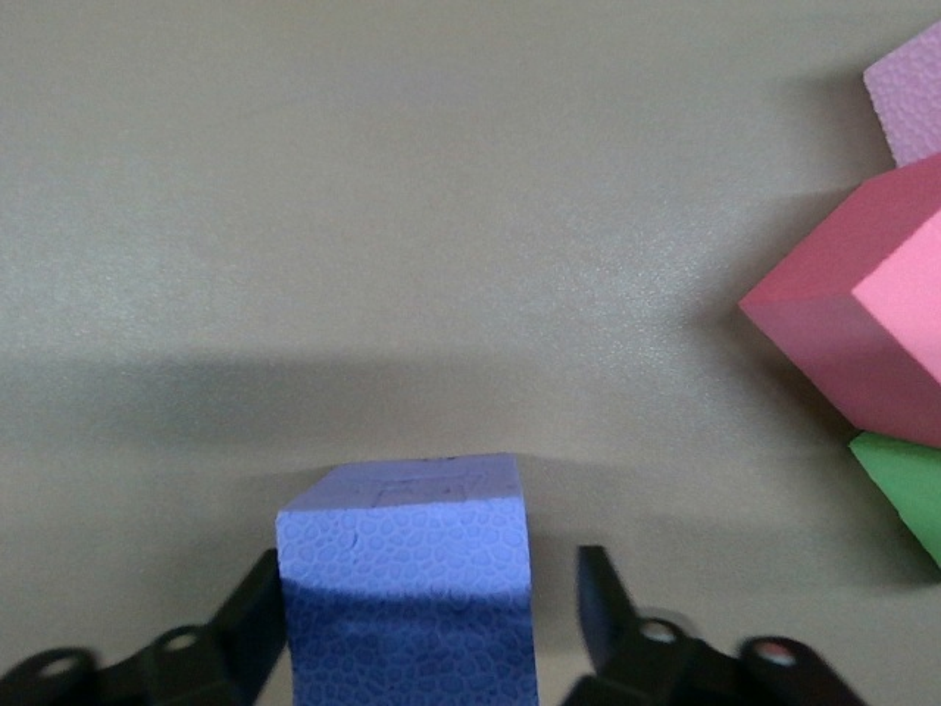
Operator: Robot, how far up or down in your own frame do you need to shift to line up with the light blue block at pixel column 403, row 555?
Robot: up by 1.8 centimetres
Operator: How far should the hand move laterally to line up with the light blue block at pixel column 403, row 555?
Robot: left by 0.6 centimetres
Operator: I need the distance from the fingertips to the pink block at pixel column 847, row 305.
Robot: 12.9 centimetres
